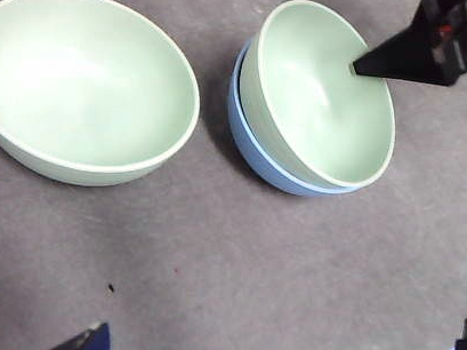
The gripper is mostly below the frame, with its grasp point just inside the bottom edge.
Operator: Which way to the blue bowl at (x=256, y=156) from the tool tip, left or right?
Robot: left
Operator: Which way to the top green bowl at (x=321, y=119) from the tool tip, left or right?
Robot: right
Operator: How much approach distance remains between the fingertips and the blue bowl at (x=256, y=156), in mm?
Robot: 263 mm
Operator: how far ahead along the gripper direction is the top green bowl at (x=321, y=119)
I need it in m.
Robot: 0.348 m
